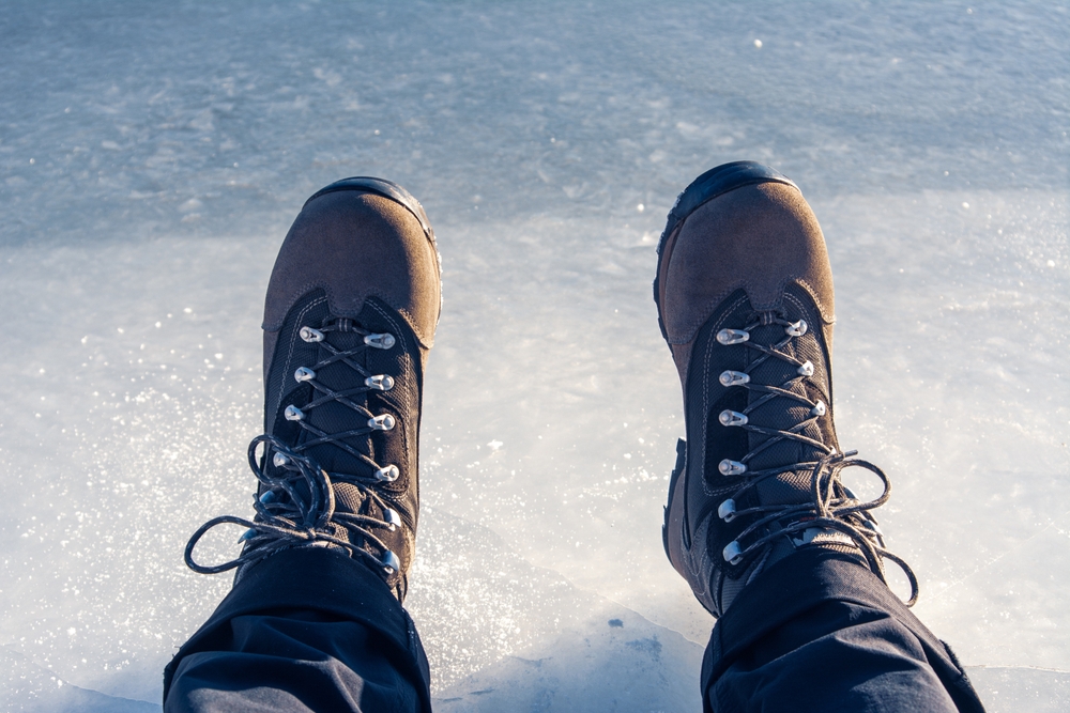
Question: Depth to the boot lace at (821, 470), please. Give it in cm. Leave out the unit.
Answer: 54

